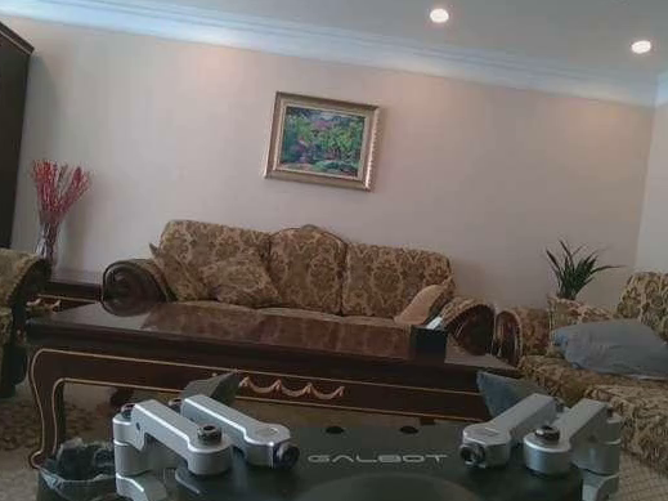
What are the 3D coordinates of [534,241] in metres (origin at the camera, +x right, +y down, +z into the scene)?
(1.566, -0.068, 3.930)

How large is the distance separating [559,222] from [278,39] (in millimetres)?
2568

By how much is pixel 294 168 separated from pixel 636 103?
2.766 meters

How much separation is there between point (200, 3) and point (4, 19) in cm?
142.7

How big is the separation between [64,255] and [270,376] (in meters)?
2.688

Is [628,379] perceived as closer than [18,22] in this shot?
Yes

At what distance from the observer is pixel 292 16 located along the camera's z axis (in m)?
3.712

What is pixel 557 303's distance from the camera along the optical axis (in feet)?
8.593

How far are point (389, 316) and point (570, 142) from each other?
2033mm

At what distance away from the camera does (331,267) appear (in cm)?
353.3

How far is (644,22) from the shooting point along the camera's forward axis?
3.222 m

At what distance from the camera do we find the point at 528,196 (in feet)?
12.907

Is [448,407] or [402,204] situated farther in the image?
[402,204]

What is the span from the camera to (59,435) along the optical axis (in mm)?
1691

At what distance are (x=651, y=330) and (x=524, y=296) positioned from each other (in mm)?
1490

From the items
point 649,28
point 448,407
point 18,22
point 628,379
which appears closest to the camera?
point 448,407

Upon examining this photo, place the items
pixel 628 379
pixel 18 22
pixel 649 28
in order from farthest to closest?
pixel 18 22
pixel 649 28
pixel 628 379

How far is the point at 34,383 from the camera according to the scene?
5.519 ft

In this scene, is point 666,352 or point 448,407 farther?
point 666,352

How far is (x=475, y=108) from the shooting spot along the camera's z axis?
12.844 feet

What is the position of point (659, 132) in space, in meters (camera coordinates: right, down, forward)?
(2.543, -0.924, 3.932)

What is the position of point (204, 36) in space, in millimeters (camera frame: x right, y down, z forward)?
(-962, -1582, 3774)

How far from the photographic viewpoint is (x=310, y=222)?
150.82 inches
